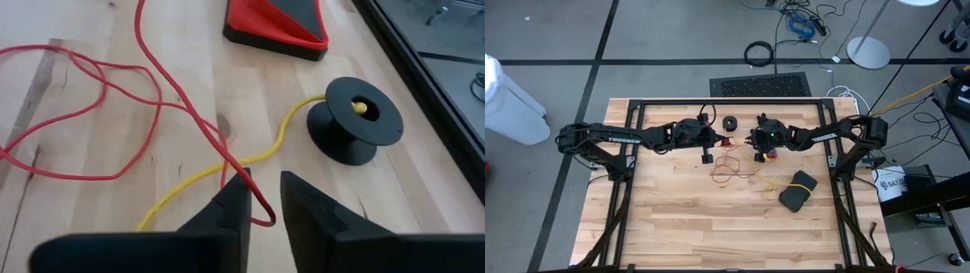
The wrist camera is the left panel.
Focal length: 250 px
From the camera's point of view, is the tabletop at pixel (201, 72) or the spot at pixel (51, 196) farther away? The tabletop at pixel (201, 72)
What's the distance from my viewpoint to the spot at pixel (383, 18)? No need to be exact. Roughly 32 centimeters
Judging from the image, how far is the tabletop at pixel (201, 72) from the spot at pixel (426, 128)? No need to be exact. Roughly 23 centimeters
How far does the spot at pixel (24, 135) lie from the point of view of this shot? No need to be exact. Roughly 15 centimeters
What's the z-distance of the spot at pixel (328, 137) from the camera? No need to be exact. Roughly 21 centimeters
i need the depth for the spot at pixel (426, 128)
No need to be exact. Roughly 25 centimeters
